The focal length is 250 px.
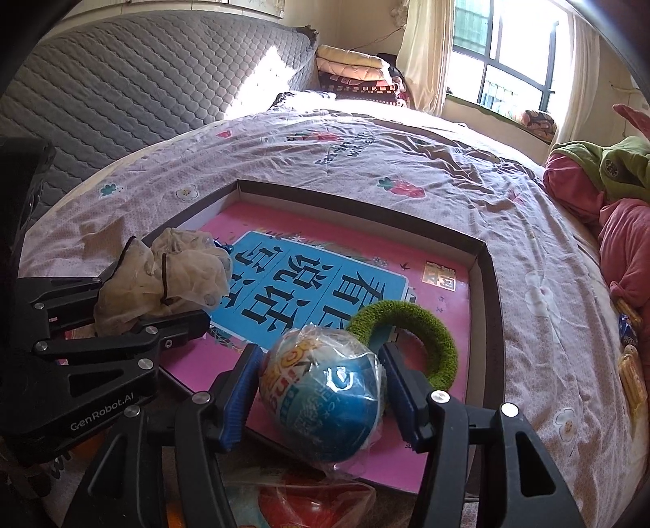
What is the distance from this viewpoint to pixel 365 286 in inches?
7.97

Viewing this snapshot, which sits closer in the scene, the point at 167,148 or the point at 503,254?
the point at 503,254

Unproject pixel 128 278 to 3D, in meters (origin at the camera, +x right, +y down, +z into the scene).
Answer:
(-0.101, -0.003, 0.101)

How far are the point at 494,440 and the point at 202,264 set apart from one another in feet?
0.54

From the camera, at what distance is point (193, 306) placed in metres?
0.14

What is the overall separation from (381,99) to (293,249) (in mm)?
1774

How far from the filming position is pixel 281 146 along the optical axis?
439mm

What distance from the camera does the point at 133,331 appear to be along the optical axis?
99 mm

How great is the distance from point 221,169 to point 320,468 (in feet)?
1.38

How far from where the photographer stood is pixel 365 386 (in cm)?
8.0

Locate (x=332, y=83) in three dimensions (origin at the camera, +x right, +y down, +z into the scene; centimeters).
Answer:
(7.1, -145.1, 136.5)

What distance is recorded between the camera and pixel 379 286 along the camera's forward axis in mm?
202

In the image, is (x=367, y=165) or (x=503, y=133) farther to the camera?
(x=503, y=133)

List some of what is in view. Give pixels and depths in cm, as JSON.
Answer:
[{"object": "cream sheer scrunchie", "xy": [163, 280], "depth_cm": 12.3}, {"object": "shallow cardboard tray", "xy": [494, 308], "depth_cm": 15.7}, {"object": "plastic-wrapped toy egg", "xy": [323, 390], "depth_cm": 7.8}]

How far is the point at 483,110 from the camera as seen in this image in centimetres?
169.2

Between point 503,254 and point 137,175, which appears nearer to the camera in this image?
point 503,254

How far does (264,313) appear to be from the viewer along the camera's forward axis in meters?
0.18

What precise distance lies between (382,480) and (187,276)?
0.16m
